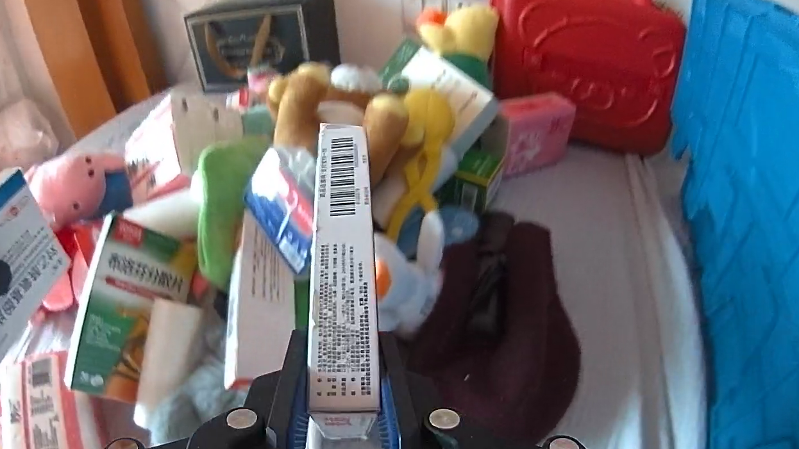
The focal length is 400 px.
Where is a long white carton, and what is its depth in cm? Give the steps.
Location: (342, 323)
Edge pixels: (311, 281), (374, 281)
Size in pixels = 374 - 311 = 63 px
True size: about 1.8 cm
Depth = focal length * true size / size in pixels = 400 * 1.8 / 63 = 11.4 cm
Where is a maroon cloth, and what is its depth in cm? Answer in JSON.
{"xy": [516, 384], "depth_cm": 22.7}
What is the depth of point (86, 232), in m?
0.304
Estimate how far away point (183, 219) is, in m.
0.317
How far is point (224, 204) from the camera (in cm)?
29.0
